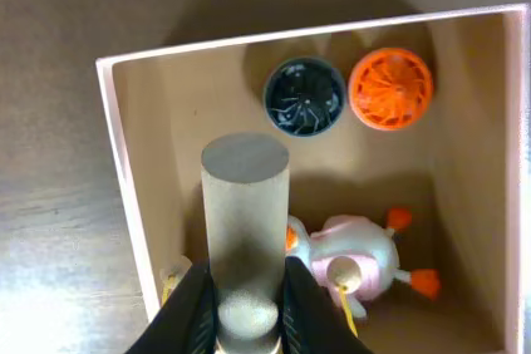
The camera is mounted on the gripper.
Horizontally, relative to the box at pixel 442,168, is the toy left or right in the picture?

left

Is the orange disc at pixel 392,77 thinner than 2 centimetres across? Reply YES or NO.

NO

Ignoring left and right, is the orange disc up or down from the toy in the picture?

up

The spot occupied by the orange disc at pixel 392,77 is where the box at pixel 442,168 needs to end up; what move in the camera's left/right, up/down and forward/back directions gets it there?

4.6 centimetres to the left, then 6.0 centimetres up, then 3.2 centimetres back

